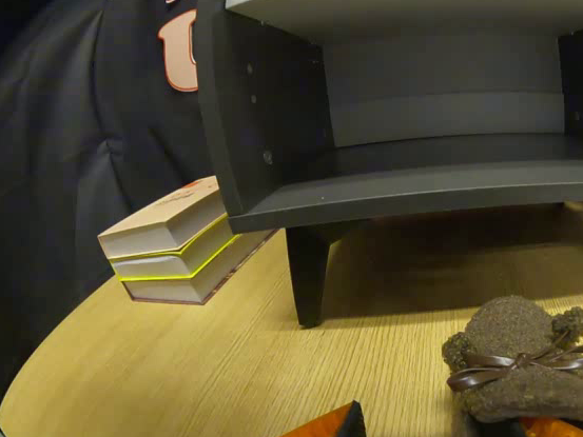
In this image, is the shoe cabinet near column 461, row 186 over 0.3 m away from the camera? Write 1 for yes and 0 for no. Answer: 0
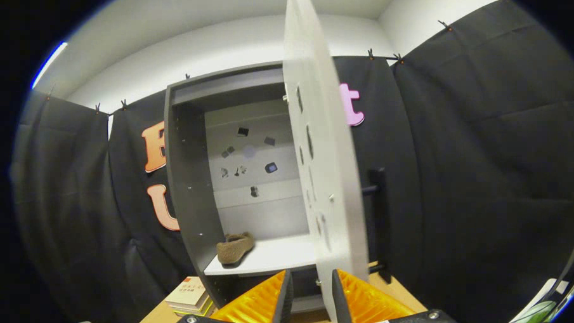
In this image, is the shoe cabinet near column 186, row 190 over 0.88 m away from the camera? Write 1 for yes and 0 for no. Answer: 0
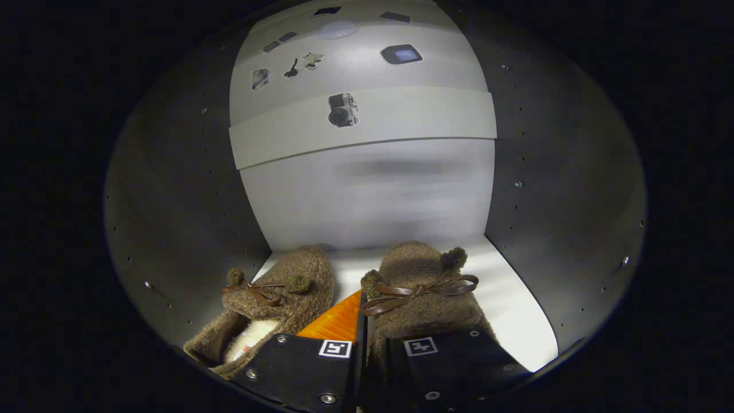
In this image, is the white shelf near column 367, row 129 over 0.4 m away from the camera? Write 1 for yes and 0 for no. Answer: 0
